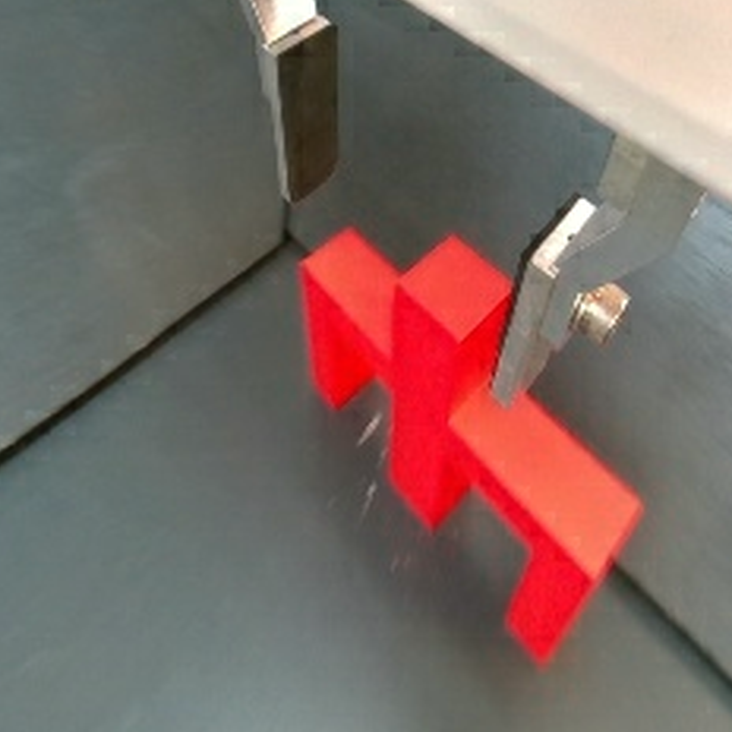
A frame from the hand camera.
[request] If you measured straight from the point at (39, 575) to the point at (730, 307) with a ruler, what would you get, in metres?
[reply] roughly 0.318m
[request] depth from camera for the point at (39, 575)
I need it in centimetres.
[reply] Close to 22.8cm.
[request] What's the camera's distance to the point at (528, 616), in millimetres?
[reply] Looks like 200mm.
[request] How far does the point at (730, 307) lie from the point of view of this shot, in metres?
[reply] About 0.203m.
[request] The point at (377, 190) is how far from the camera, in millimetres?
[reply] Somewhere near 300mm.
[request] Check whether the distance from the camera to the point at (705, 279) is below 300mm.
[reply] Yep
